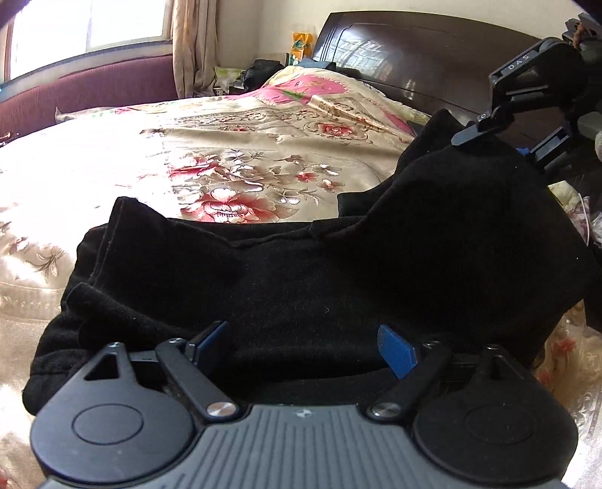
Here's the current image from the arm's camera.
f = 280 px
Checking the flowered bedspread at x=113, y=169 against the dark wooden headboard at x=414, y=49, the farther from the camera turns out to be the dark wooden headboard.
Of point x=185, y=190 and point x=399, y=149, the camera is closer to point x=185, y=190.
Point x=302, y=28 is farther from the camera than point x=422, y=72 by 20.2 in.
